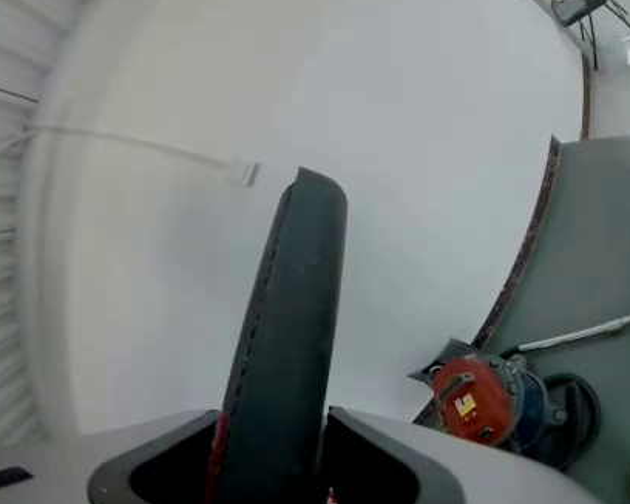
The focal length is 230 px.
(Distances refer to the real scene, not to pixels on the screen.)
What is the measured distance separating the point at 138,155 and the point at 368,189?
2.975 ft

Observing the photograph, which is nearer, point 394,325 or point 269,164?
point 269,164

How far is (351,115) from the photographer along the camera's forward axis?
84.1 centimetres

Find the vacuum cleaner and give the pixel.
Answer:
[480,398]

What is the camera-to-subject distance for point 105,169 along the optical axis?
762mm

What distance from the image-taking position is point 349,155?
33.80 inches

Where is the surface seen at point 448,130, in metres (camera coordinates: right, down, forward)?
(0.538, -0.499, 0.879)

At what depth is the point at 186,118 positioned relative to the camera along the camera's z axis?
78.0 centimetres

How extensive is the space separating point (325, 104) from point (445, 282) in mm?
846

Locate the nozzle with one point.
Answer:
(291, 319)

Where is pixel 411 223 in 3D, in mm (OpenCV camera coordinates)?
(376, -118, 913)

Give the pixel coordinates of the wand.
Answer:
(618, 323)

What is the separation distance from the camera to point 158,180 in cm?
79.8

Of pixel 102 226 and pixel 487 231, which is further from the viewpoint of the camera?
pixel 487 231

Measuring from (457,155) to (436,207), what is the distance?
0.241 m

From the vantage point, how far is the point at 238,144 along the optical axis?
0.815 metres

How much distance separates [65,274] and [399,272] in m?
1.579

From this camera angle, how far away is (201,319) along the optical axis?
88.2 centimetres

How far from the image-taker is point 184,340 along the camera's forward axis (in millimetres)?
886
